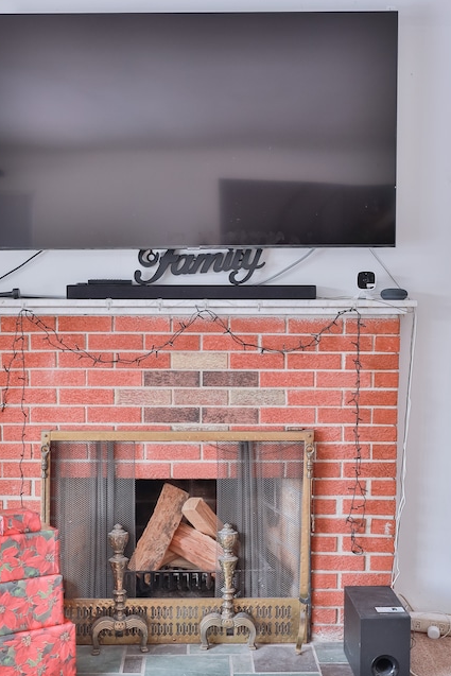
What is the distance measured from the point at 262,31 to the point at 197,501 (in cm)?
153

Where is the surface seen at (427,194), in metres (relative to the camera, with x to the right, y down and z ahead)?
(0.67, -0.47, 2.74)

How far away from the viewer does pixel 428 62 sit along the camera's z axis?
271 cm

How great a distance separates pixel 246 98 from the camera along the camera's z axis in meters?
2.60

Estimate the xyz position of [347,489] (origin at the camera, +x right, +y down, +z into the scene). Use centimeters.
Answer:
(40, 50, 273)

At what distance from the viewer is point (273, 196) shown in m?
2.61

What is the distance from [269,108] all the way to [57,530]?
4.90 feet

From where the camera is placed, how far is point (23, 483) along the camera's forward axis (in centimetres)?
271

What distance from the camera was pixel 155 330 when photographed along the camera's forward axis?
105 inches

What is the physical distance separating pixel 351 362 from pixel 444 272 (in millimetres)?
439

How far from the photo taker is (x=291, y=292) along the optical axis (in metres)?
2.64

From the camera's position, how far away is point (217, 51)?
2586 millimetres

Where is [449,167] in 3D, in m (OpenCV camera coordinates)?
(0.74, -0.57, 2.74)

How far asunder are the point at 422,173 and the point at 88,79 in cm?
113

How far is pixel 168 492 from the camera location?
9.00 feet

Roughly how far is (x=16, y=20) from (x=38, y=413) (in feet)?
4.09

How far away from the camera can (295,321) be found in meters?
2.69

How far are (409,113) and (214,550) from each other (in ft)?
5.19
